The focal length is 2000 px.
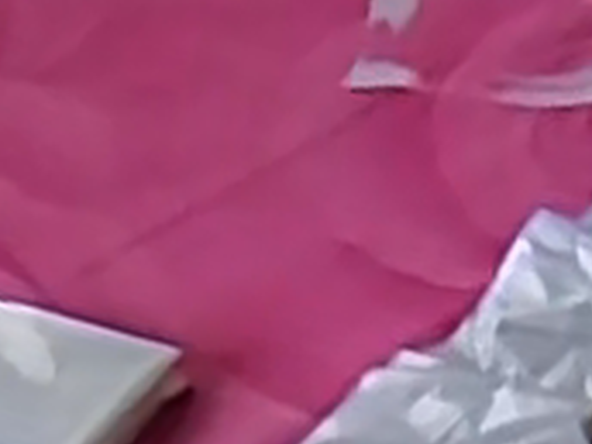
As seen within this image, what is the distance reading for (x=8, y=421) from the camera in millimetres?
520

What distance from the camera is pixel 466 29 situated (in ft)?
2.248

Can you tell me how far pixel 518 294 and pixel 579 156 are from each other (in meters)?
0.100

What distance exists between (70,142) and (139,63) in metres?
0.052

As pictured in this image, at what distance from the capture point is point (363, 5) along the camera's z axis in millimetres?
714

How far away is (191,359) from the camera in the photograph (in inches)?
21.67

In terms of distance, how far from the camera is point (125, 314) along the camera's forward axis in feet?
1.870

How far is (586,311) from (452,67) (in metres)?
0.157

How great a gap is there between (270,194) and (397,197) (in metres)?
0.040

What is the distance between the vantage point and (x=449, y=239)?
58.9cm

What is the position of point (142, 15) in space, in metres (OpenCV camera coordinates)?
(-0.055, -0.074, 0.729)

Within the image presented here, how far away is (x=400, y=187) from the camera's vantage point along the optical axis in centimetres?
61.0

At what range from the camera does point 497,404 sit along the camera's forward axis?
0.509 m

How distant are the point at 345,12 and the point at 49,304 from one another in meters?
0.186

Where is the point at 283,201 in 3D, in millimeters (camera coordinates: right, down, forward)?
(-4, -6, 614)

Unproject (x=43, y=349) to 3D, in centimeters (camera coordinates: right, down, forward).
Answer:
(-6.8, 3.4, 54.6)

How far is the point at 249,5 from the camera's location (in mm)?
725
